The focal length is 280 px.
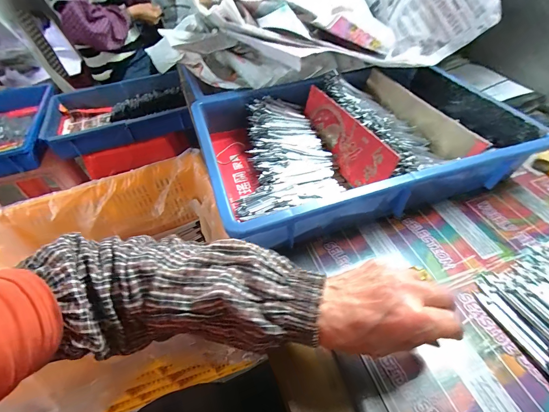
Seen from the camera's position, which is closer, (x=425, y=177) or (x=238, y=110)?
(x=425, y=177)

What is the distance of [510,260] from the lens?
12.98 inches

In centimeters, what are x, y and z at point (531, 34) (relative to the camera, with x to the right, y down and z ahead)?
(47.6, -31.7, 53.6)

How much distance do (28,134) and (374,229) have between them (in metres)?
1.085

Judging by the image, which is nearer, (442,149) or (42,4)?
(442,149)

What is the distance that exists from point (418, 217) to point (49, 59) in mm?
1635

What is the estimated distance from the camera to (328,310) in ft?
0.693

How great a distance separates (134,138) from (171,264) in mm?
703

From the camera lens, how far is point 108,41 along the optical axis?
39.65 inches

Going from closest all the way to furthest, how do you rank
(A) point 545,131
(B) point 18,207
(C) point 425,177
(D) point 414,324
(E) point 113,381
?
1. (D) point 414,324
2. (C) point 425,177
3. (A) point 545,131
4. (E) point 113,381
5. (B) point 18,207

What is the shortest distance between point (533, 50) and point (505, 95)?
0.112m

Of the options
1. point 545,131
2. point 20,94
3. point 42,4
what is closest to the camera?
point 545,131

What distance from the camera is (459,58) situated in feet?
2.099

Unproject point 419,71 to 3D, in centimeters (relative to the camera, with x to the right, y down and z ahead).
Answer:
(26.6, -24.6, 52.7)

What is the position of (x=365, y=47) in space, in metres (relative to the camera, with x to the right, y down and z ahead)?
(0.154, -0.266, 0.482)

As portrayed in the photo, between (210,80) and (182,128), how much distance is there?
1.336ft

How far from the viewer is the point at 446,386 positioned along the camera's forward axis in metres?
0.249

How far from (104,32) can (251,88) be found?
836 millimetres

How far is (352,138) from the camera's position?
403 mm

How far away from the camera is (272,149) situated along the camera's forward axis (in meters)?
0.425

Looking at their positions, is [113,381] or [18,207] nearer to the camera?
[113,381]

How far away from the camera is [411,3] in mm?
464

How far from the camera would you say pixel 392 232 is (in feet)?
1.196
